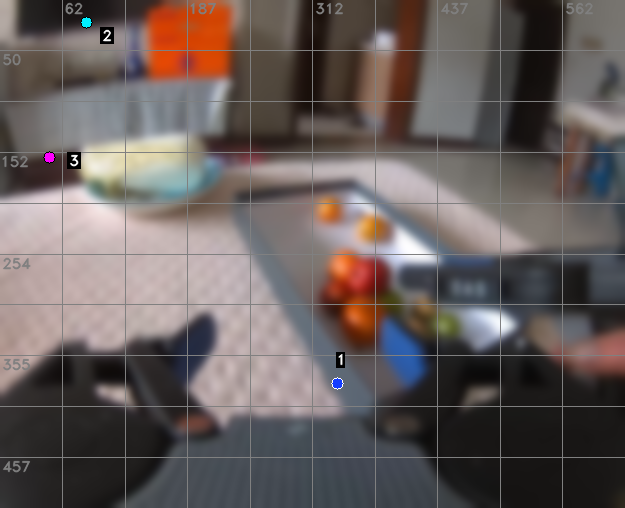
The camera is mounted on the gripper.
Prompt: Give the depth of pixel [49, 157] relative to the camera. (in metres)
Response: About 1.37 m.

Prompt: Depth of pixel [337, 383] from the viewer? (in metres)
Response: About 0.23 m.

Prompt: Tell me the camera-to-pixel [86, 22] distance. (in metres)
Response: About 1.32 m.

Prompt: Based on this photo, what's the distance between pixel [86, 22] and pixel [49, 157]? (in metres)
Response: About 0.80 m.

